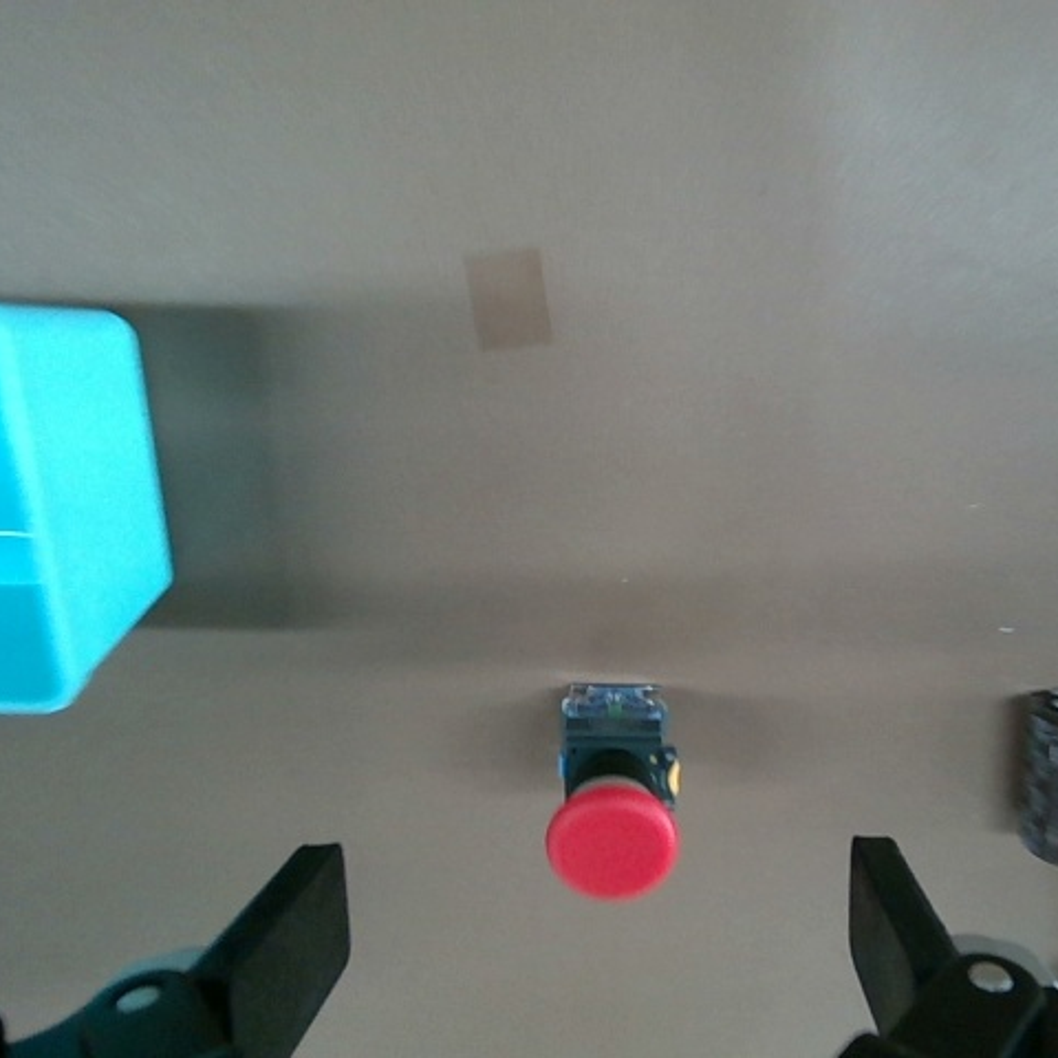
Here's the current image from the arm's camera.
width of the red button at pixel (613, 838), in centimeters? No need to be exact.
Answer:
4
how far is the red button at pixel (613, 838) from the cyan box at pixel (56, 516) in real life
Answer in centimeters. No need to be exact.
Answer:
17
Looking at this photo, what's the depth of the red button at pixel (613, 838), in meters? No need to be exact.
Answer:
0.25
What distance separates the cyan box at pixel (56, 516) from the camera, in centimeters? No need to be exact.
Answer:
22
